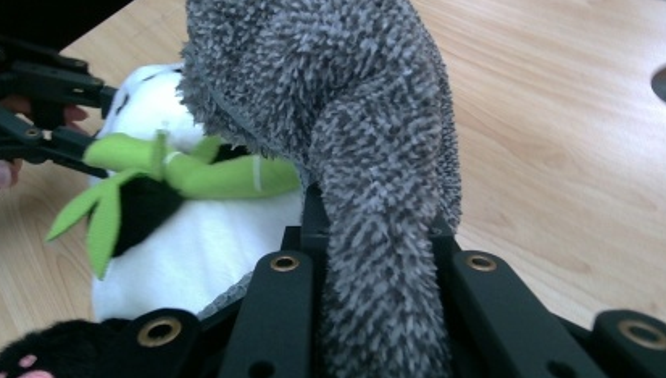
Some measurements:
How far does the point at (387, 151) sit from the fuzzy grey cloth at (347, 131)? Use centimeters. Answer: ~1.0 centimeters
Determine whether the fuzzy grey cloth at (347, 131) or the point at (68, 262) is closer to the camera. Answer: The fuzzy grey cloth at (347, 131)
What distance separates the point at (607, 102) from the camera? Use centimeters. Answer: ~24.8 centimeters
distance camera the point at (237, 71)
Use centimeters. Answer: ~8.7 centimeters
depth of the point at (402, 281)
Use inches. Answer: ~2.7 inches
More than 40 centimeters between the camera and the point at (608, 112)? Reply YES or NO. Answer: NO
